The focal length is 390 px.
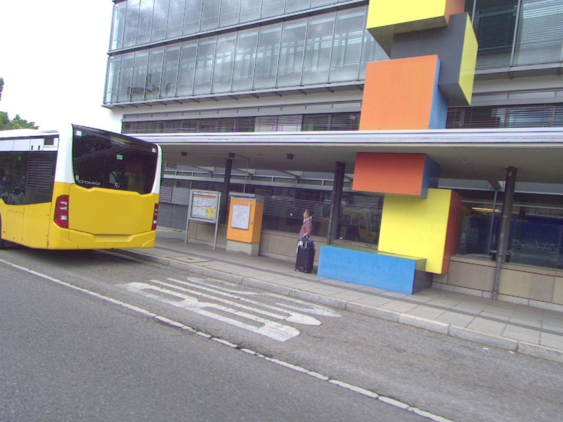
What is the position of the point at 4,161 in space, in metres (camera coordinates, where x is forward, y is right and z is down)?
(14.69, -10.12, -1.74)

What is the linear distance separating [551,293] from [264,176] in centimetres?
1271

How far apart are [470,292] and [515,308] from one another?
1.35 meters

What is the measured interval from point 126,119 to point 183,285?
64.6ft

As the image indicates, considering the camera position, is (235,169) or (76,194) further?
(235,169)

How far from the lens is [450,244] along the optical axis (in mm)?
9929

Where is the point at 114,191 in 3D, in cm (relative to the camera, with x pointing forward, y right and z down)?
(928, -390, -43)

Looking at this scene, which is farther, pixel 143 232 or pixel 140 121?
pixel 140 121

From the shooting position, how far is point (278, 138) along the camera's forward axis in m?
11.4

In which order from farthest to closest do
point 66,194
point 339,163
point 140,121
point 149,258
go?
1. point 140,121
2. point 339,163
3. point 149,258
4. point 66,194

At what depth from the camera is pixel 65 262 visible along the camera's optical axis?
30.7 ft

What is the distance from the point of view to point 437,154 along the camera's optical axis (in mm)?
9117

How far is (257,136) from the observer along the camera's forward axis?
39.0 feet

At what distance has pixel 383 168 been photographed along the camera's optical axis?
9744 mm

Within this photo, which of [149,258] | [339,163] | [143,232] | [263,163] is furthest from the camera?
[263,163]

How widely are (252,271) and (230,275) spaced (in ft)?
3.19

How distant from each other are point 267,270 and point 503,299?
19.4ft

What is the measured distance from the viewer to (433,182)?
10053 mm

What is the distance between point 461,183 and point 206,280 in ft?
32.4

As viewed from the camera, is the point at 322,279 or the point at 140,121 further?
the point at 140,121

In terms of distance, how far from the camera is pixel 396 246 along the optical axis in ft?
33.2

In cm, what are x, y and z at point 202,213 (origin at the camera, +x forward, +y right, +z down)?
(1444, -290, 11)

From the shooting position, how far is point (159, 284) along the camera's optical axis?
793 cm
